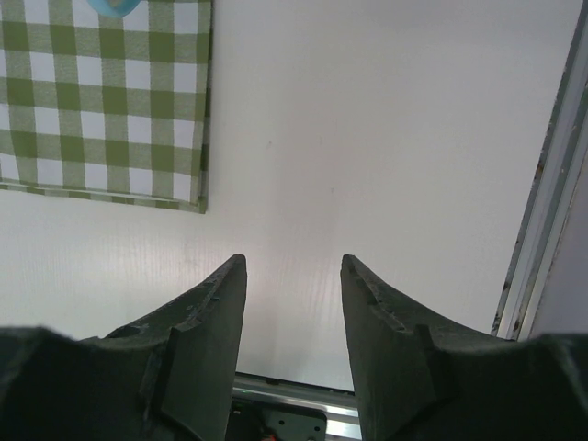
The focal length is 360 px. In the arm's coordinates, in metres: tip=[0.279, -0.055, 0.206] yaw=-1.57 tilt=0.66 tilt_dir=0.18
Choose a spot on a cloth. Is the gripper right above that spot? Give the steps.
Cloth: at (105, 96)
Going straight down, the gripper lands at: (322, 187)
Error right in the picture: about -0.209 m
Error up in the picture: about 0.085 m
Picture right, in the arm's axes = (cos(yaw), sin(yaw)) = (cos(-1.57), sin(-1.57)) = (0.001, -1.000)
Picture up, in the arm's axes = (-sin(yaw), cos(yaw)) = (1.000, 0.001)
Move = error right * picture right + error up * picture up = -0.209 * (0.001, -1.000) + 0.085 * (1.000, 0.001) = (0.085, 0.209) m
Target = tip + move = (0.279, -0.055) + (0.085, 0.209) = (0.364, 0.154) m
Length of the move = sqrt(0.085^2 + 0.209^2) = 0.226 m
Lined up (within 0.02 m)? 0.226 >= 0.02, so no
